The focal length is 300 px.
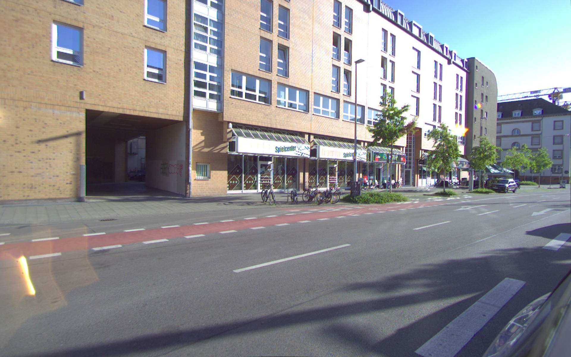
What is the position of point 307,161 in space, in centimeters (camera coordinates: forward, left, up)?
(2468, -217, 107)

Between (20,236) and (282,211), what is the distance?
8.39m

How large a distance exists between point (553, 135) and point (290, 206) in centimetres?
8036

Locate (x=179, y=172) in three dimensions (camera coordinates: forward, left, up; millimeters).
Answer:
(18206, 6320, 186)

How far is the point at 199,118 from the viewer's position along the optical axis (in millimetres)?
18492

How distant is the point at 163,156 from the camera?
20.4 meters

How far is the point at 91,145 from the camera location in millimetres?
28232

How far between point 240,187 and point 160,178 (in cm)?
564

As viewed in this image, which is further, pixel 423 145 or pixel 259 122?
pixel 423 145

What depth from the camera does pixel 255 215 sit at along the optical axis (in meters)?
11.4

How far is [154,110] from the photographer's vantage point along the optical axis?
16.1 metres

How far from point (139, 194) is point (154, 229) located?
30.4 feet

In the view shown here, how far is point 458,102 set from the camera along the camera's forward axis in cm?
4436

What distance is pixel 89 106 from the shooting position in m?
14.2

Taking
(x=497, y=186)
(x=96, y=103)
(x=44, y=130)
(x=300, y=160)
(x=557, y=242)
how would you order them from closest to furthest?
(x=557, y=242) → (x=44, y=130) → (x=96, y=103) → (x=300, y=160) → (x=497, y=186)

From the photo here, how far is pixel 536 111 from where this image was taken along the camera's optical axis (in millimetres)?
68423

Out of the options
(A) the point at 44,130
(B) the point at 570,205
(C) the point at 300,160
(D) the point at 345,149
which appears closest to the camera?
(A) the point at 44,130

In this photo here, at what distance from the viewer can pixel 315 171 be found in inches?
1014

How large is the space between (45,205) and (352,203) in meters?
14.8

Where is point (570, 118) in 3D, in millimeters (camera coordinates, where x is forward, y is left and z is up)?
(64701, -63264, 11949)

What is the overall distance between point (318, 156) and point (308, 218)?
13891 millimetres

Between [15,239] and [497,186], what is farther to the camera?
[497,186]

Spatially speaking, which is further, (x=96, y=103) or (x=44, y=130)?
(x=96, y=103)
